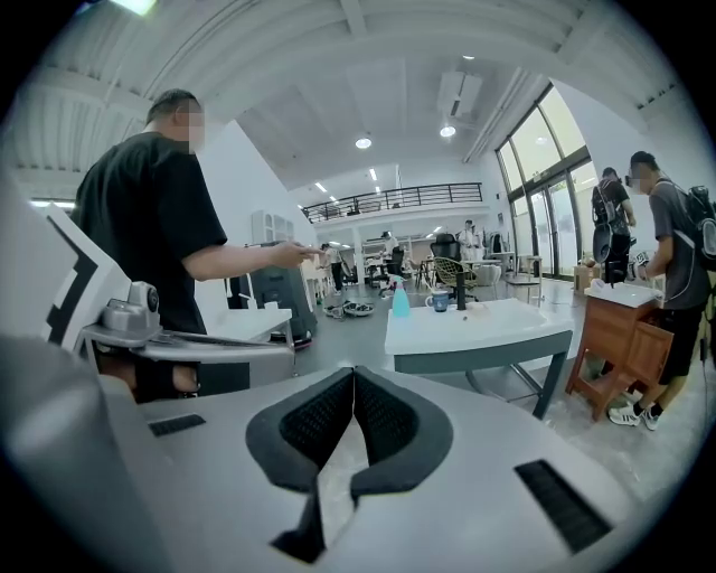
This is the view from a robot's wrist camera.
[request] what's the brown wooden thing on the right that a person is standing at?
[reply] a small wooden desk or cabinet
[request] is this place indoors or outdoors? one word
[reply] indoors
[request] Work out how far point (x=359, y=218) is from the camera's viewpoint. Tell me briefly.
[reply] That's 20.4 ft.
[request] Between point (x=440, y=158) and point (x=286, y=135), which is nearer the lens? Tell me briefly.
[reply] Point (x=286, y=135), I think.
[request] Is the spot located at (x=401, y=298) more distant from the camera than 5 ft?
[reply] No.
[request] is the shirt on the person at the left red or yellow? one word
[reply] black
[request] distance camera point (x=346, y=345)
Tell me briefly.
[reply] Depth: 5.2 ft.
